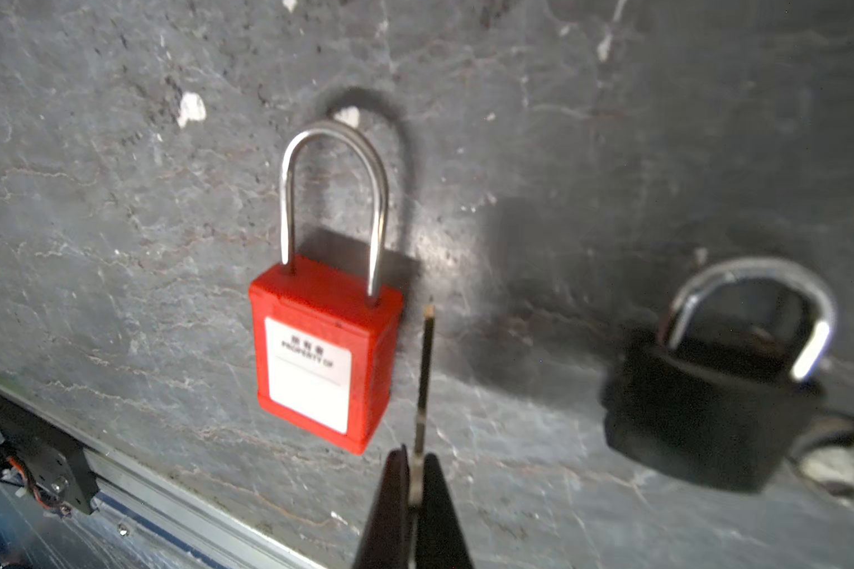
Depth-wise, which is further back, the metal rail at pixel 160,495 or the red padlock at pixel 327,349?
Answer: the metal rail
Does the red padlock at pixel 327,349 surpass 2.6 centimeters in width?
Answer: yep
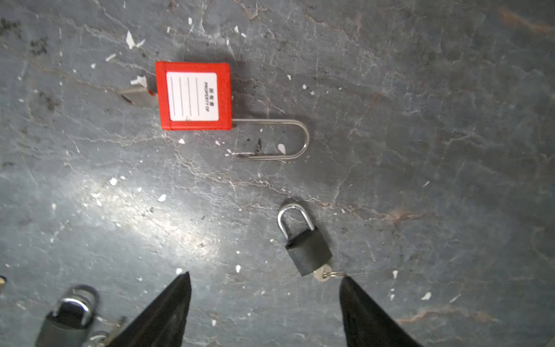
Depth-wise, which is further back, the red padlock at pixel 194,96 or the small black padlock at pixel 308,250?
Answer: the small black padlock
